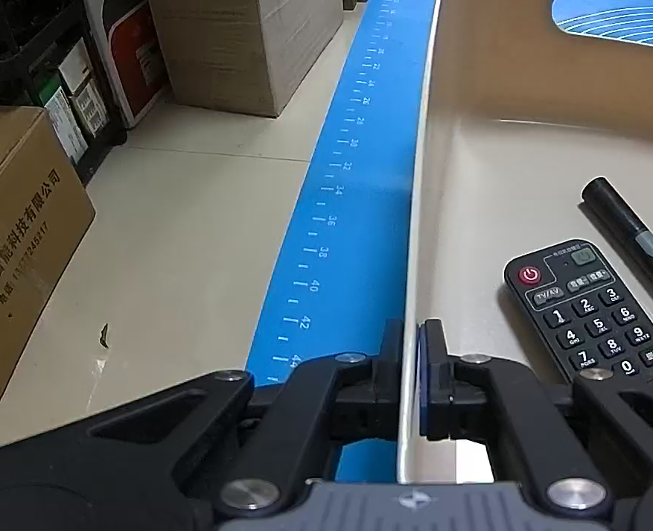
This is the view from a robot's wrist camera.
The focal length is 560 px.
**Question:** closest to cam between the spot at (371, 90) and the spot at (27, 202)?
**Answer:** Looking at the spot at (371, 90) and the spot at (27, 202), the camera sits closer to the spot at (371, 90).

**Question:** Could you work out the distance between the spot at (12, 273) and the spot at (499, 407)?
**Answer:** Taking depth into account, the spot at (12, 273) and the spot at (499, 407) are 810 millimeters apart.

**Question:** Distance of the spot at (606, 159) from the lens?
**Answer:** The spot at (606, 159) sits 282 millimeters from the camera.

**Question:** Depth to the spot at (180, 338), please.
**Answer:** Looking through the camera, the spot at (180, 338) is about 779 millimeters away.

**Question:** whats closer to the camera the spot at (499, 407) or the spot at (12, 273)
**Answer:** Measured from the camera, the closer of the spot at (499, 407) and the spot at (12, 273) is the spot at (499, 407).

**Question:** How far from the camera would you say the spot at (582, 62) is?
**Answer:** The camera is separated from the spot at (582, 62) by 272 millimeters.

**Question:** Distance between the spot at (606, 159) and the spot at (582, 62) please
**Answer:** A string stretched from the spot at (606, 159) to the spot at (582, 62) would measure 58 millimeters.

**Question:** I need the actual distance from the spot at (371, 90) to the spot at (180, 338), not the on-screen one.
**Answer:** The distance separating the spot at (371, 90) and the spot at (180, 338) is roughly 545 millimeters.

